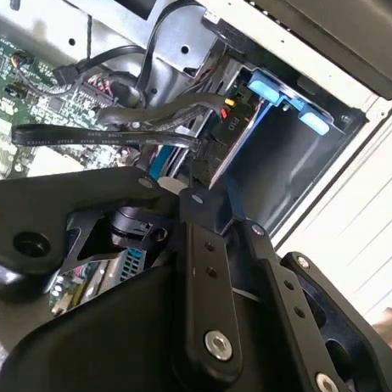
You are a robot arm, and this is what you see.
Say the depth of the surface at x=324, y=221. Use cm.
38.3 cm
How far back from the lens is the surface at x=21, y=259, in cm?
6.3 cm
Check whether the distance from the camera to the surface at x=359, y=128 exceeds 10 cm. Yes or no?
Yes
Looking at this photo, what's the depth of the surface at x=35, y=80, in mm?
297 mm
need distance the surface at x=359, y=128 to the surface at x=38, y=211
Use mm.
155 mm
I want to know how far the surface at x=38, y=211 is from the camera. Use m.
0.076 m
